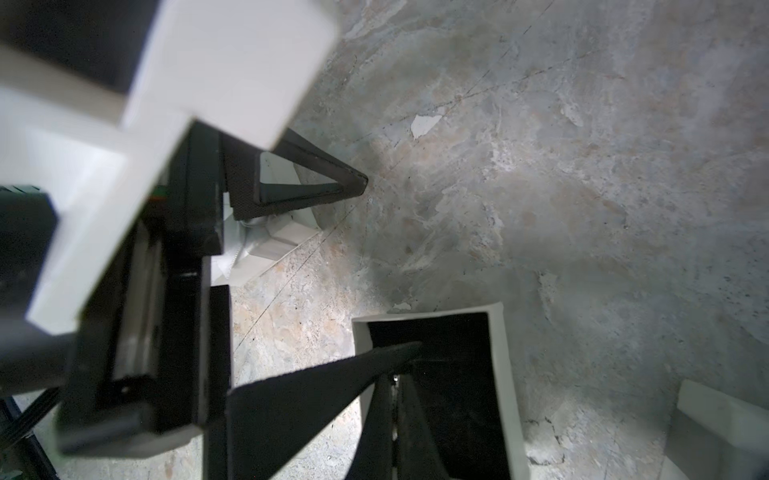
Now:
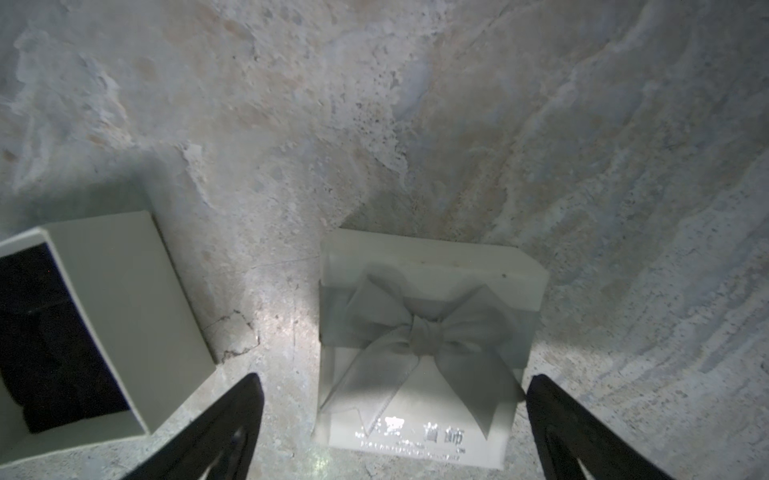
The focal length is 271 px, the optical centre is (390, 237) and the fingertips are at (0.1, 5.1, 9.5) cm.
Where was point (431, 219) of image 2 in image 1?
out of view
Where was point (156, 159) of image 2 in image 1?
[514, 276]
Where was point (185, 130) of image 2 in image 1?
[547, 262]
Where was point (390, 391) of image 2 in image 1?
out of view
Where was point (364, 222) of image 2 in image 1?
[718, 382]
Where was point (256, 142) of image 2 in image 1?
[609, 284]
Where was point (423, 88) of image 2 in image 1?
out of view
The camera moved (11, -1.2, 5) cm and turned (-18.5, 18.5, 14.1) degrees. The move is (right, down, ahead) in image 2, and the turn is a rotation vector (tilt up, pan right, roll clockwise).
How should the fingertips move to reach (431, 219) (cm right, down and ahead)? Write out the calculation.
Match in image 1: out of view, so can't triangulate
Depth ≈ 10.9 cm
Right of the camera = (x - centre x) * depth / focal length = (431 - 390) * 10.9 / 271 = 1.6 cm
Down from the camera = (y - centre y) * depth / focal length = (219 - 237) * 10.9 / 271 = -0.7 cm
Offset = (right, down, depth) - fingertips = (1.6, -0.7, 10.9) - (0.1, 5.1, 9.5) = (1.5, -5.8, 1.4) cm
Between the fingers? no
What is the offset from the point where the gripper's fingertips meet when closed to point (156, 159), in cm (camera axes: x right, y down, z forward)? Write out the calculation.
Match in image 1: (514, 276)
Lens distortion: small
Corrected for the turn = (514, 276) rotated by (18.5, -18.5, -14.1) degrees = (415, 169)
Disparity in x = 415 - 156 = 259 px
Pixels from centre = 415 - 390 = 25 px
Depth = (focal length * move right - pixels from centre * move ahead) / disparity = (271 * 11 - 25 * 5) / 259 = (2981 - 125) / 259 = 2856 / 259 = 11.0 cm
Right of the camera ≈ -9.6 cm
Down from the camera ≈ -3.0 cm
Offset = (right, down, depth) - fingertips = (-9.6, -3.0, 11.0) - (0.1, 5.1, 9.5) = (-9.7, -8.1, 1.5) cm
Between the fingers? no
